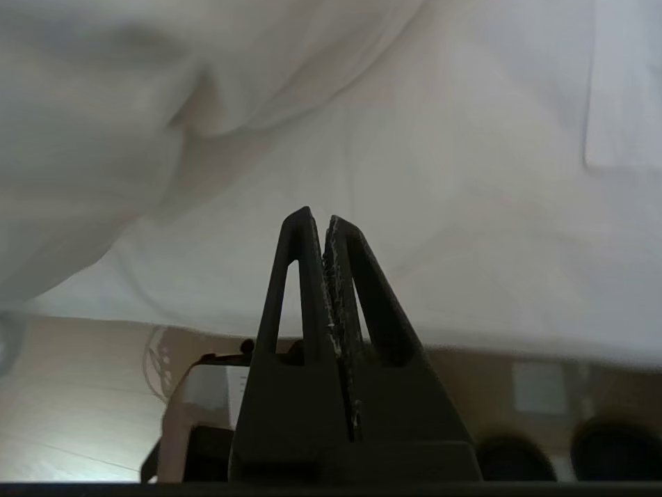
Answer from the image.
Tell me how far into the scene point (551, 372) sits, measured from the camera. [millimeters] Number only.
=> 724
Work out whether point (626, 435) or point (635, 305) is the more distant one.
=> point (626, 435)
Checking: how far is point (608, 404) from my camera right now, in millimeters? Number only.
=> 691
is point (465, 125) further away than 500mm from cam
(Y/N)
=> N
